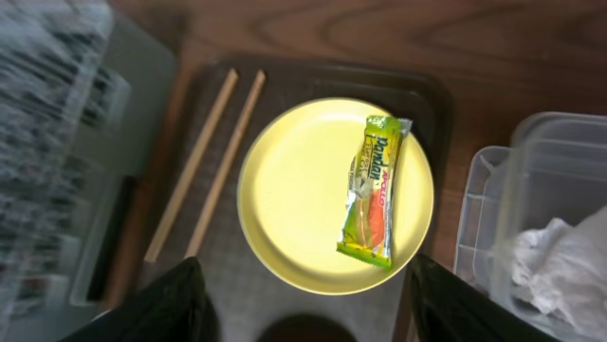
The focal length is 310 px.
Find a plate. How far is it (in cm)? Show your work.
Location: (304, 148)
Edges: (335, 98), (335, 294)
Apparent size = 294 - 98 = 196 px
True size: about 18.4 cm
Depth = focal length * true size / apparent size = 310 * 18.4 / 196 = 29.1 cm
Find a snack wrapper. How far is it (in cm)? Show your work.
Location: (365, 240)
Edges: (363, 260), (383, 117)
Apparent size = sqrt((383 - 363)^2 + (260 - 117)^2) = 144 px
True size: about 13.2 cm
Depth = focal length * true size / apparent size = 310 * 13.2 / 144 = 28.4 cm
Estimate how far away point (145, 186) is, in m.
0.37
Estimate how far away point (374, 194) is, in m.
0.28
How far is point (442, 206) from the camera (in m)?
0.28
